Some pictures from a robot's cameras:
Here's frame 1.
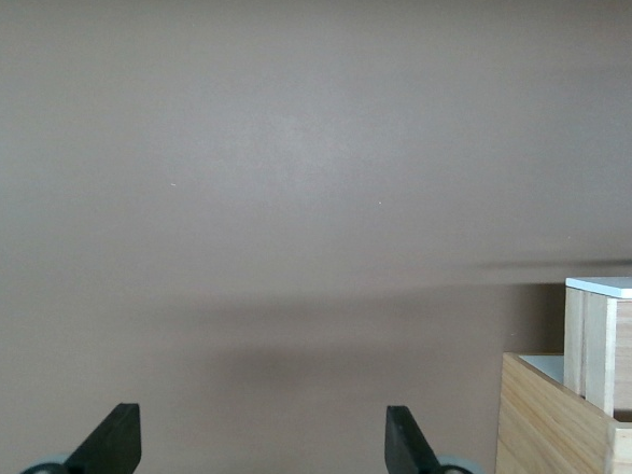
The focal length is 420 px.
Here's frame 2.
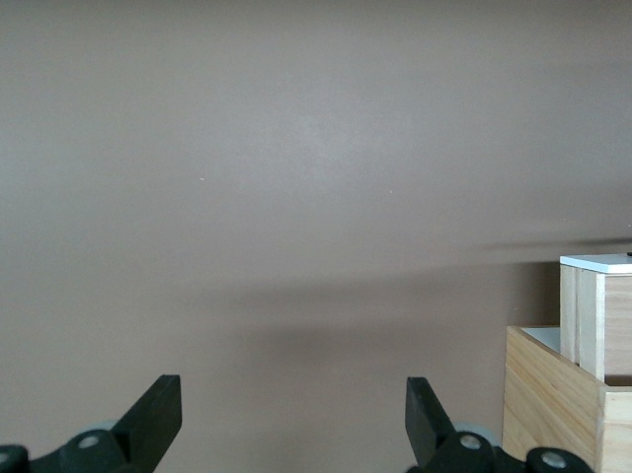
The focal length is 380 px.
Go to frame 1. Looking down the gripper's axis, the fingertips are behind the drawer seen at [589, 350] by 25 centimeters.
